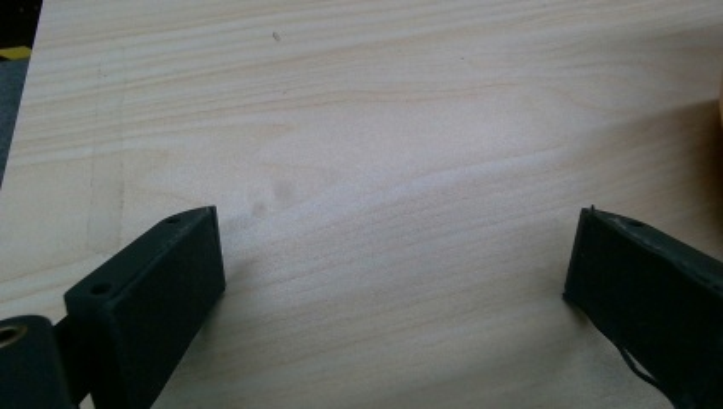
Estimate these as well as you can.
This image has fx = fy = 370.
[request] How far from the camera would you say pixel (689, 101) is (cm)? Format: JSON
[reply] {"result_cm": 12.5}
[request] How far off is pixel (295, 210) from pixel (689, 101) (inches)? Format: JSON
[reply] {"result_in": 5.4}
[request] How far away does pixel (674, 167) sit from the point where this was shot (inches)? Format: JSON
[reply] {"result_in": 4.5}
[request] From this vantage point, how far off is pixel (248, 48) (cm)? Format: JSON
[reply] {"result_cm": 13.9}
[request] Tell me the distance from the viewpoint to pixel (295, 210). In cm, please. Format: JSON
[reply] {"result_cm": 10.9}
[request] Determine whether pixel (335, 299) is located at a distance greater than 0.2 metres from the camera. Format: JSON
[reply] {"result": false}
